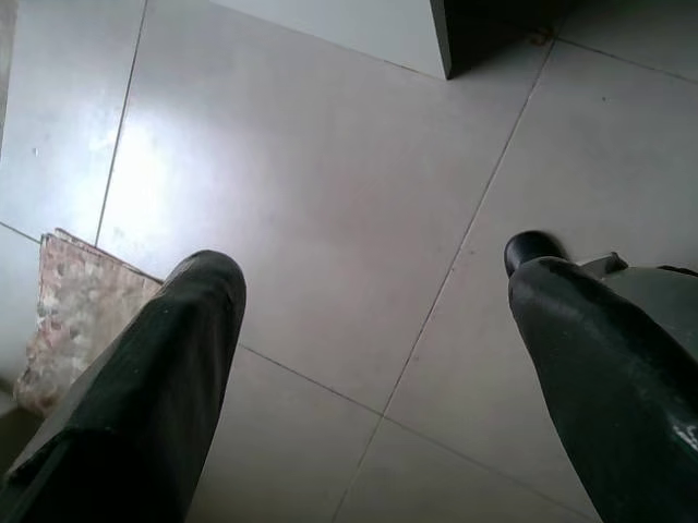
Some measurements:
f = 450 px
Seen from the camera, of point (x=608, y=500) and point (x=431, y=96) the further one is point (x=431, y=96).
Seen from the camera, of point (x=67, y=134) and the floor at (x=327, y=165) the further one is point (x=67, y=134).
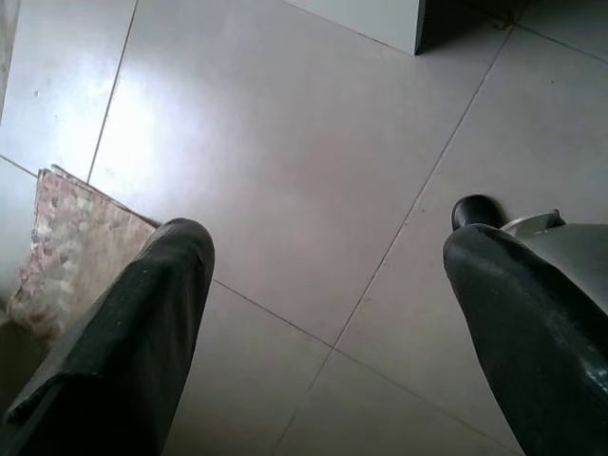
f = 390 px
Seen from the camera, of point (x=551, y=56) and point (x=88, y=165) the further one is point (x=88, y=165).
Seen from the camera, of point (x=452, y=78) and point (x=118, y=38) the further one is point (x=118, y=38).
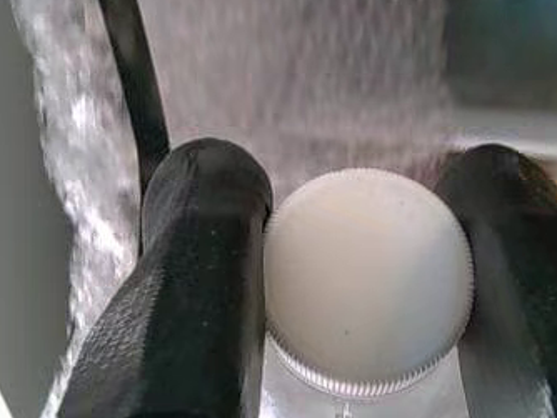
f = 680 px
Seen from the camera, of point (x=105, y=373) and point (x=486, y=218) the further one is point (x=486, y=218).
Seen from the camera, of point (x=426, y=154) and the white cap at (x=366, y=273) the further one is point (x=426, y=154).
